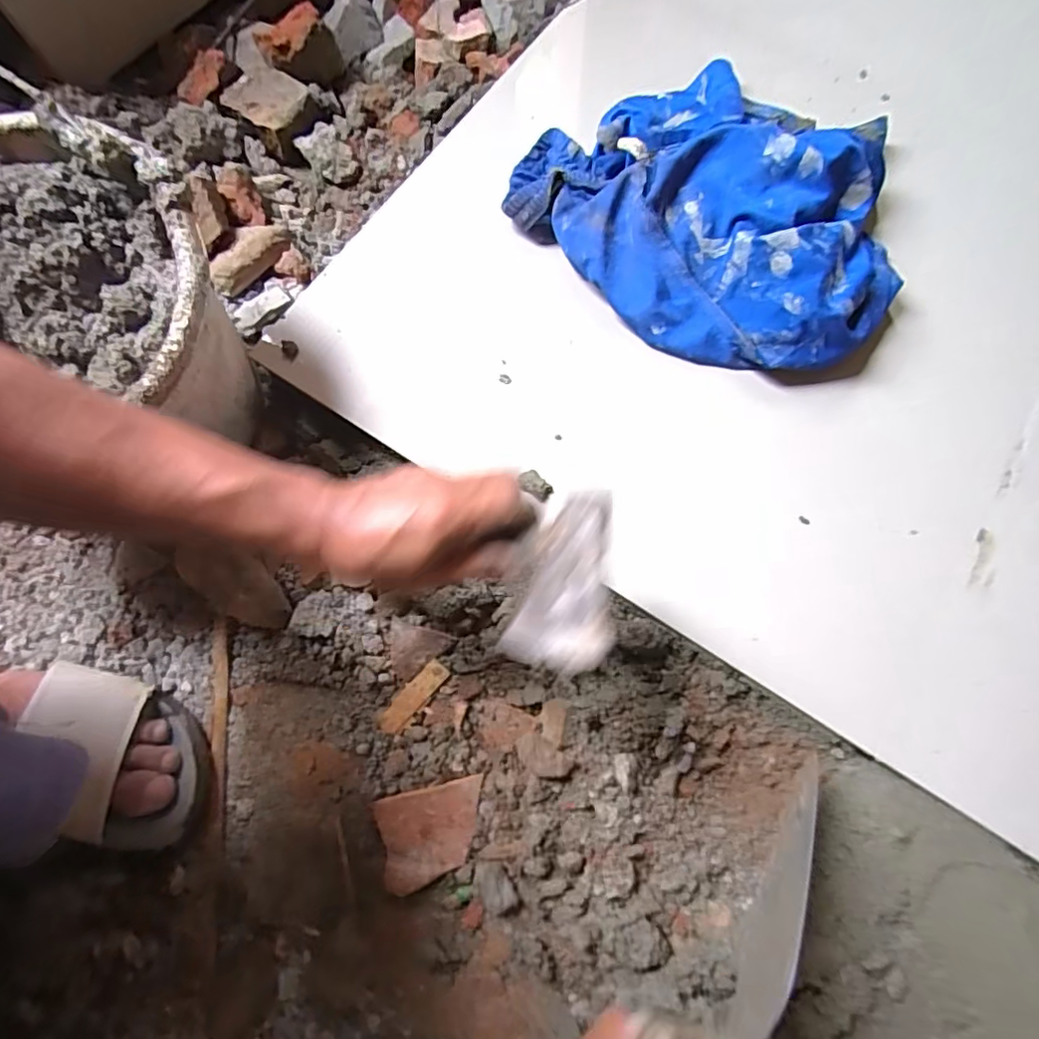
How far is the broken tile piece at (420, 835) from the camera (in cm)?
41.7
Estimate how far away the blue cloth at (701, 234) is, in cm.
49.8
